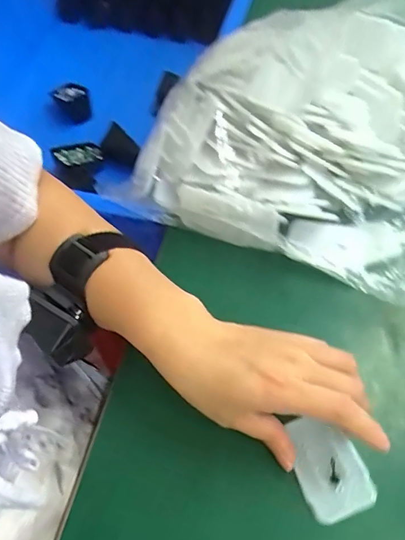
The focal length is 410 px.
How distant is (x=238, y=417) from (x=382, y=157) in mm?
266

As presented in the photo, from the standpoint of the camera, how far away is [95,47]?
2.629ft

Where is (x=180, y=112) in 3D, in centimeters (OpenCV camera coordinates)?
(-1.7, -14.0, 40.7)

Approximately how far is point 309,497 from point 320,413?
68mm

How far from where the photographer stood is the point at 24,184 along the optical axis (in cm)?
30.6

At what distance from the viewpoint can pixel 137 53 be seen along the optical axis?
75.2 centimetres

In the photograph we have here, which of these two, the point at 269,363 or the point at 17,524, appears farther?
the point at 17,524

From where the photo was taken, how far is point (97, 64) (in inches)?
31.39

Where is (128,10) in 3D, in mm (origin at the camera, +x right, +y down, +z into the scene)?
(-113, -416, 766)

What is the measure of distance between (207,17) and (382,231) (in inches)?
21.99

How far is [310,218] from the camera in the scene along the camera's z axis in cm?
35.8

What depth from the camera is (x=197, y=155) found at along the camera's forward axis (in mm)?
379

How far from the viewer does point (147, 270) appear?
296 mm

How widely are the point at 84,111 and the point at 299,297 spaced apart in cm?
47.9

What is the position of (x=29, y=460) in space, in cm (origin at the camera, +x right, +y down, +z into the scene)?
(-10.1, 11.3, 23.5)

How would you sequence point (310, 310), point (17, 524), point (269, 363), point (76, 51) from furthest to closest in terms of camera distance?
point (76, 51)
point (310, 310)
point (17, 524)
point (269, 363)

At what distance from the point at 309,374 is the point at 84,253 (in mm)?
174

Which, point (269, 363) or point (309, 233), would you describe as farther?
point (309, 233)

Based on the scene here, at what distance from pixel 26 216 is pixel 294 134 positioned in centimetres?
22.8

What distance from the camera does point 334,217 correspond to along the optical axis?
0.361 m

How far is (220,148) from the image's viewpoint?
1.195 ft

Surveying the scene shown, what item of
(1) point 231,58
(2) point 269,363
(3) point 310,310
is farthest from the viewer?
(1) point 231,58

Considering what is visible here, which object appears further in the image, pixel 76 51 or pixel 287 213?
pixel 76 51
